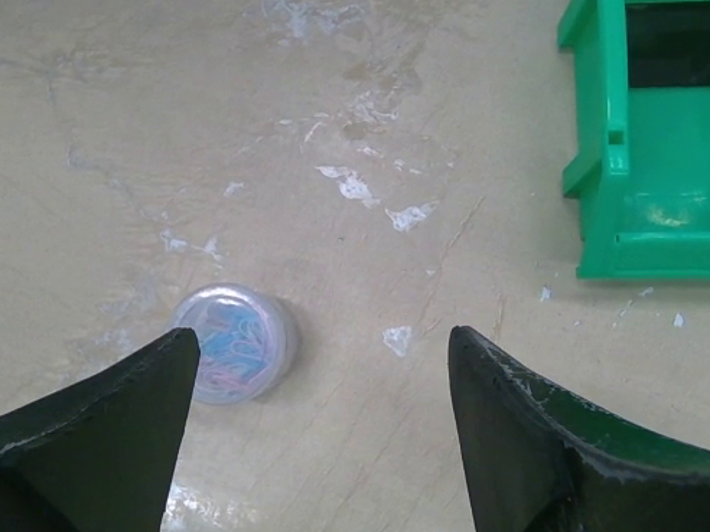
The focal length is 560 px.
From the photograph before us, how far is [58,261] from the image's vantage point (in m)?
0.34

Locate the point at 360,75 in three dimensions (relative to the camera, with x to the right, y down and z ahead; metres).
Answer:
(0.003, -0.117, 0.341)

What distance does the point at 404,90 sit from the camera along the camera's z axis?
1.105ft

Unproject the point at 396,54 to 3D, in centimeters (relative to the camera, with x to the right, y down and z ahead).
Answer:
(2.5, -13.1, 34.1)

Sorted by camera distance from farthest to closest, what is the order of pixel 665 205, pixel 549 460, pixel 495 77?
pixel 495 77, pixel 665 205, pixel 549 460

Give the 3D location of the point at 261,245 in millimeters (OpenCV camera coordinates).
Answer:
(-55, -12, 332)

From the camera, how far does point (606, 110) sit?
0.24 m

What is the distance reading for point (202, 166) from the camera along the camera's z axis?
343 mm

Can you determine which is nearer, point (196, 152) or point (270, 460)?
point (270, 460)

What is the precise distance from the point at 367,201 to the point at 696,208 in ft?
0.60

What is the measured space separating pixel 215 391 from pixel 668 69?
12.11 inches

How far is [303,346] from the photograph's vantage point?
0.32 m

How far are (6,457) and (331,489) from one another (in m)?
0.27

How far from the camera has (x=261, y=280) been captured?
1.082 feet

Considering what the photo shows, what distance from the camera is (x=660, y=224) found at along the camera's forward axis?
1.018ft

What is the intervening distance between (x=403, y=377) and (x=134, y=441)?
0.22 meters

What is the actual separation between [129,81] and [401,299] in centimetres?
22.5

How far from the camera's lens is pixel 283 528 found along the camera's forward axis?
31.0cm

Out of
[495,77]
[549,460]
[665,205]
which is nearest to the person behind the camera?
[549,460]

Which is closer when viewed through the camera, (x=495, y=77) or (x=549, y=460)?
(x=549, y=460)

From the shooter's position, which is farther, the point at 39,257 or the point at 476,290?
the point at 39,257

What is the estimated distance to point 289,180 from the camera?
1.103 ft

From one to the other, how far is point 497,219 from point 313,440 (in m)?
0.16
